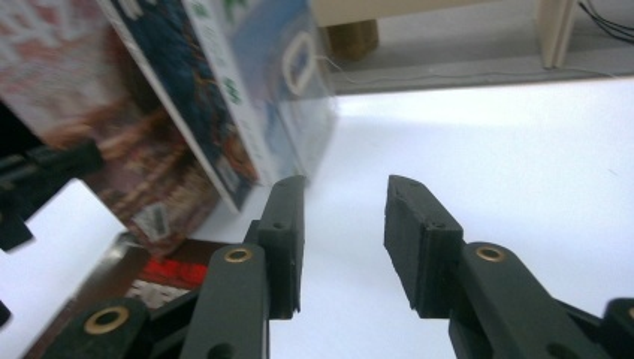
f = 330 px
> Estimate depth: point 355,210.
32.7 cm.
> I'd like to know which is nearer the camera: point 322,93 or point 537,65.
Point 322,93.
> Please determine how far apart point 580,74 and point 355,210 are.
156.8 cm.
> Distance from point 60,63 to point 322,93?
25.1 cm.
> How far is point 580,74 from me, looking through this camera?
136.3 cm.
